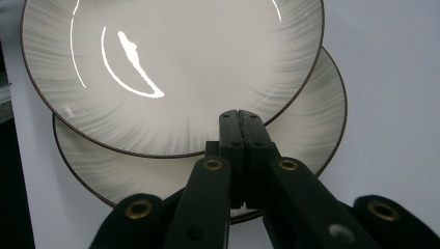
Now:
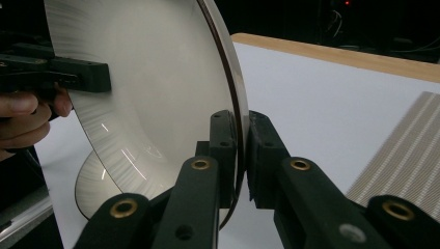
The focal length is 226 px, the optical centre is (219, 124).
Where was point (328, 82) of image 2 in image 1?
out of view
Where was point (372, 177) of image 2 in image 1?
out of view
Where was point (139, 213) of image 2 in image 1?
on the gripper
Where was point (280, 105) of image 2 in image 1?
[406, 57]
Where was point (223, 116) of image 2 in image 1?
on the gripper
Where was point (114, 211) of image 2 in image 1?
on the gripper
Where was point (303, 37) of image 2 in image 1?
out of view
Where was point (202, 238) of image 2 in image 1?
on the gripper
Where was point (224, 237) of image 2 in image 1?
out of view
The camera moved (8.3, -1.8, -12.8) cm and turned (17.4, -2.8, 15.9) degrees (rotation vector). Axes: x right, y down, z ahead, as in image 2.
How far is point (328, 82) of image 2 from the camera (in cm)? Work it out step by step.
Match in image 1: out of view, so can't triangulate
Depth by eye ≈ 37.8 cm
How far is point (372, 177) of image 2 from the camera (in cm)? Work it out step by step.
Match in image 1: out of view, so can't triangulate
Depth by eye ≈ 23.5 cm
